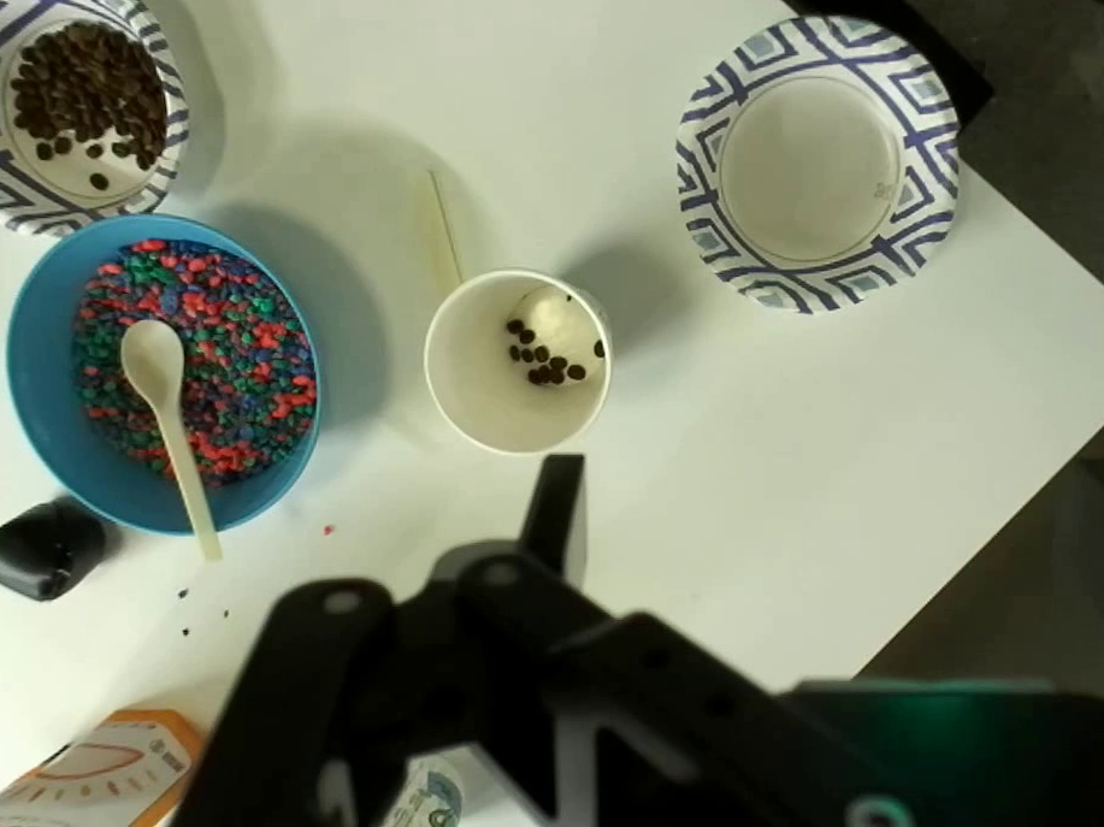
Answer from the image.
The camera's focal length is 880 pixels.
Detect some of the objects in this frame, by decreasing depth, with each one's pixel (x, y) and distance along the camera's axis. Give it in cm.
colorful aquarium gravel: [249, 391], 50.7 cm
white plastic spoon: [151, 350], 50.6 cm
blue bowl: [40, 361], 48.8 cm
patterned paper bowl: [818, 163], 48.7 cm
white paper cup: [472, 376], 45.4 cm

